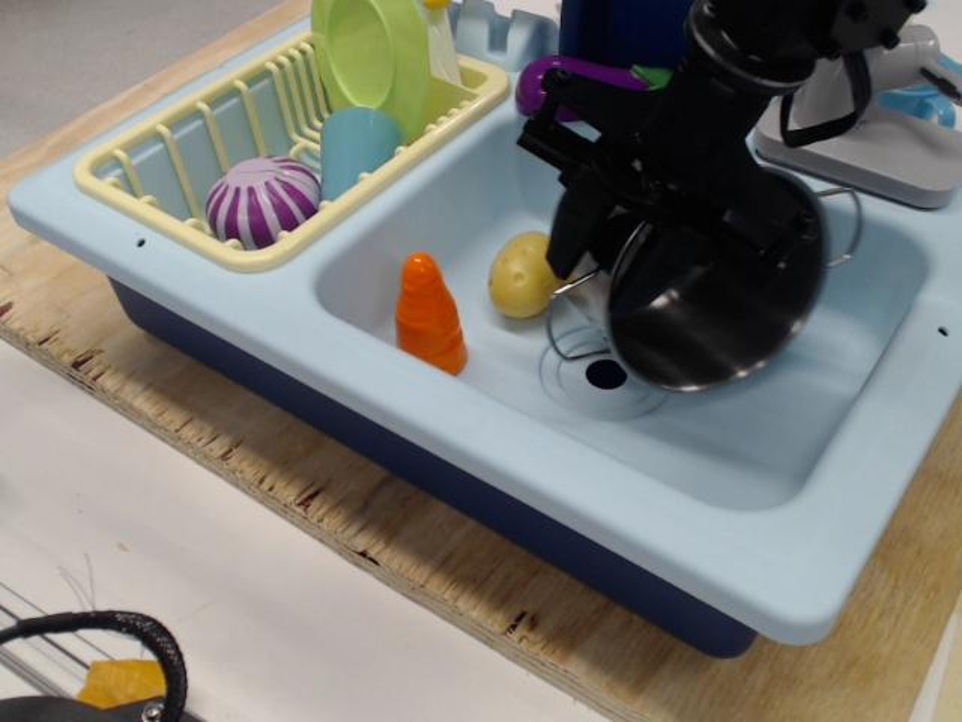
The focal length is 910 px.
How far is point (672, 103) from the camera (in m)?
0.275
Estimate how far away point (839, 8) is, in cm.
23.2
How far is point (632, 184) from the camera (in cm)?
31.1
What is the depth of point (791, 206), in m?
0.296
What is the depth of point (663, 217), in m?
0.315
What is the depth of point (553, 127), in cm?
31.4
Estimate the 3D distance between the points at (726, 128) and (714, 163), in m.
0.013
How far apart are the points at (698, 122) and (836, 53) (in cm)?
4.3
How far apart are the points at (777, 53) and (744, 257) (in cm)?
8.1
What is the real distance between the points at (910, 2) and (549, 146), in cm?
11.7
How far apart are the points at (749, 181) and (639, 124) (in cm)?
4.0
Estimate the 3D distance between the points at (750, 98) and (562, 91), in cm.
6.2
